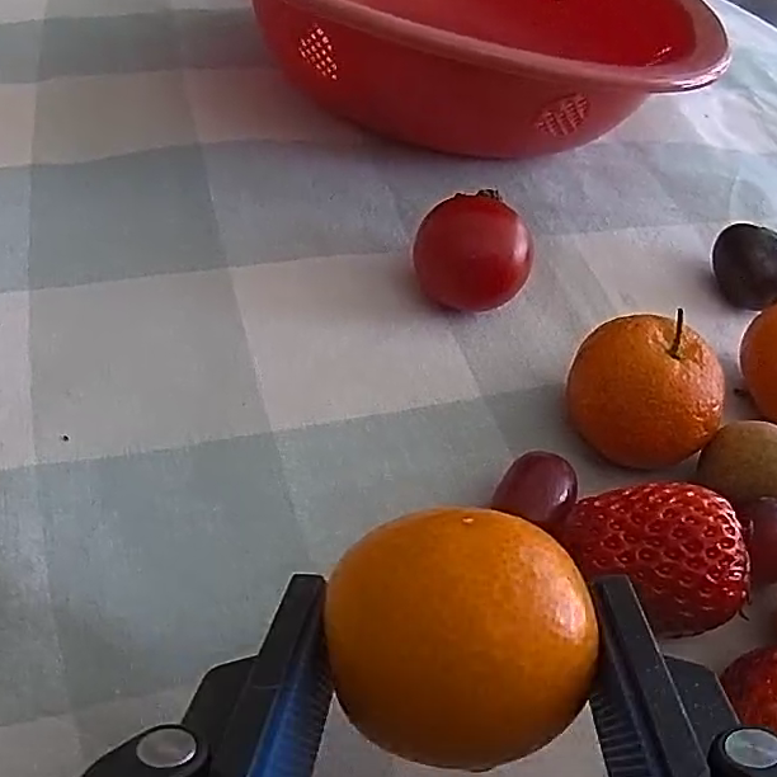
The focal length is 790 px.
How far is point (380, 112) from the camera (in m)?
0.238
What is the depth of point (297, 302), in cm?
20.2
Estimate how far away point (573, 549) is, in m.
0.157
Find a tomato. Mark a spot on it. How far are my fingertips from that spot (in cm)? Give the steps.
Where the fingertips would meet: pixel (456, 605), depth ≈ 13.1 cm
Tomato: pixel (471, 253), depth ≈ 20.1 cm
Ahead = object depth − fingertip depth = 20.1 − 13.1 = 7.0 cm
Right of the fingertips ≈ 0.4 cm
Down from the fingertips ≈ -7.3 cm
Total distance = √(ahead² + right² + down²) = √(7.0² + 0.4² + (-7.3)²) = 10.1 cm
